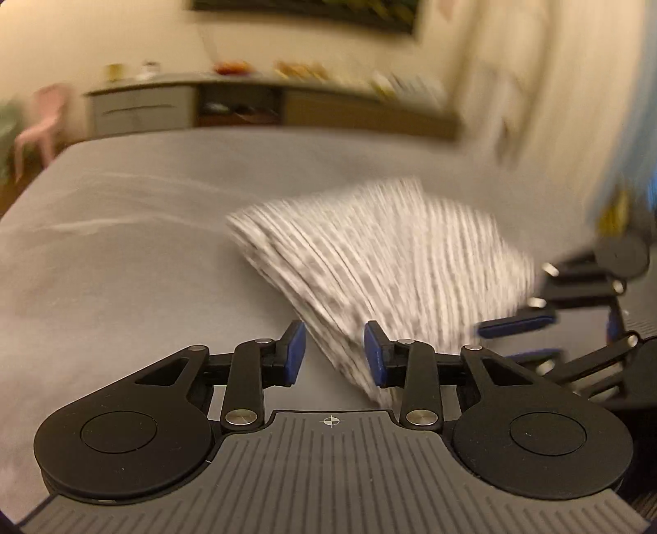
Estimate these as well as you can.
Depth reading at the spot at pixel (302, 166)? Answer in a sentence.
The spot at pixel (302, 166) has a depth from the camera of 0.49 meters.
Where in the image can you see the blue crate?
There isn't a blue crate in this view.
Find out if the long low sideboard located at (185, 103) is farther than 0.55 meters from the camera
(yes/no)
yes
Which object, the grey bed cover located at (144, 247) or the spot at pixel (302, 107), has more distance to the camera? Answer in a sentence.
Between the grey bed cover located at (144, 247) and the spot at pixel (302, 107), the one lying at greater depth is the spot at pixel (302, 107).
